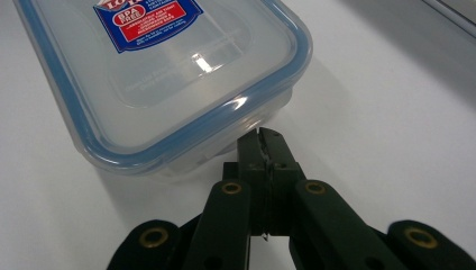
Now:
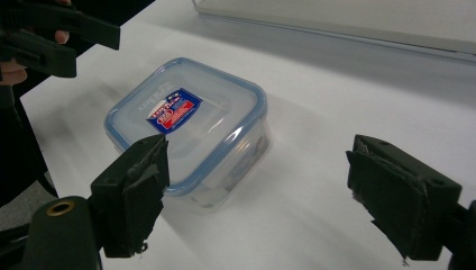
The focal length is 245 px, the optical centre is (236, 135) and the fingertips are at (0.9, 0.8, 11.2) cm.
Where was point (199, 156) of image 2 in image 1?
[175, 114]
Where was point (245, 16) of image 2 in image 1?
out of view
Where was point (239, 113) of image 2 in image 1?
[259, 64]
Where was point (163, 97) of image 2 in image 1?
out of view
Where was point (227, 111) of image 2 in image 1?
[238, 53]
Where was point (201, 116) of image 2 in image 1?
[194, 41]
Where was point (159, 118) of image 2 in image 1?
[119, 15]
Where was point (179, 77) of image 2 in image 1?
out of view
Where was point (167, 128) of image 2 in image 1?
[129, 41]
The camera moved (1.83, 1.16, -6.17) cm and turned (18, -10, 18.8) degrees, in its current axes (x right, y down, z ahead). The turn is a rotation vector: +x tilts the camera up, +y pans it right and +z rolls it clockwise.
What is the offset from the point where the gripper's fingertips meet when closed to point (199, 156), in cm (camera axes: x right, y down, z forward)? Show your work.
Same point in image 1: (175, 114)
Lens distortion: small
With the camera's turn undone = (175, 114) rotated by (-18, 10, -18.8) degrees = (226, 204)
Disparity in y = 204 - 156 = 48 px
Pixels from centre = 204 - 135 = 69 px
Depth = (focal length × move down - pixels from centre × move ahead) / disparity = (245 × 1.16 - 69 × (-6.17)) / 48 = (284.2 - (-425.73)) / 48 = 709.93 / 48 = 14.8 cm
Right of the camera = (x - centre x) × depth / focal length = (199 - 236) × 14.8 / 245 = -2.2 cm
Down from the camera = (y - centre y) × depth / focal length = (156 - 135) × 14.8 / 245 = 1.3 cm
From the fingertips = (right, down, depth) - fingertips = (-2.2, 1.3, 14.8) - (0.9, 0.8, 11.2) = (-3.1, 0.5, 3.6) cm
Between the fingers? no
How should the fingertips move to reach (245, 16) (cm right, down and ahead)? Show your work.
Same point in image 1: out of view, so can't triangulate
Depth by eye ≈ 31.4 cm
Right of the camera ≈ 1.1 cm
Down from the camera ≈ -15.4 cm
From the fingertips = (right, down, depth) - fingertips = (1.1, -15.4, 31.4) - (0.9, 0.8, 11.2) = (0.2, -16.2, 20.2) cm
Between the fingers? no
